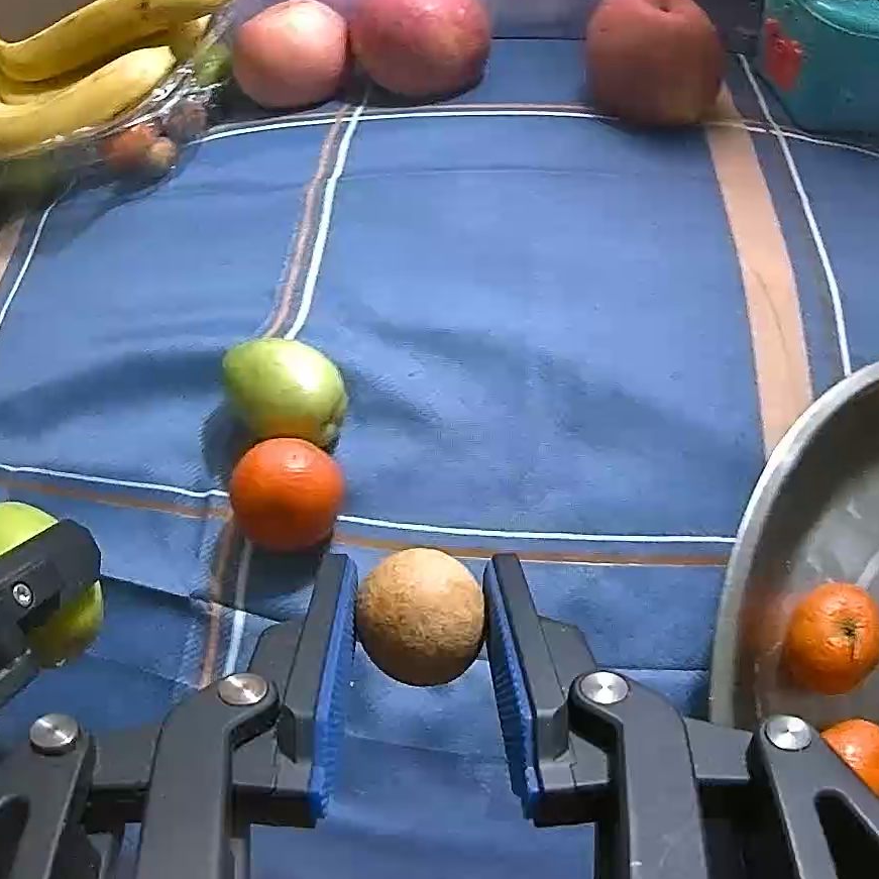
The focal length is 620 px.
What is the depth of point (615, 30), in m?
0.247
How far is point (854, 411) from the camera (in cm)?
17.9
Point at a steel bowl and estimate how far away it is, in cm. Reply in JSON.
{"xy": [861, 502], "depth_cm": 19.0}
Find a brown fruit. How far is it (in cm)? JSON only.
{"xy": [418, 606], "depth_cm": 11.0}
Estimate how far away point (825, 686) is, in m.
0.150
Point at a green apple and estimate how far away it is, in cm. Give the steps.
Location: (284, 388)
Edges: (224, 382), (346, 399)
Size in pixels = √((346 - 224)² + (399 - 382)²) = 123 px
Actual size ≈ 4.6 cm
Distance = focal length × actual size / size in pixels = 620 × 4.6 / 123 = 23.2 cm
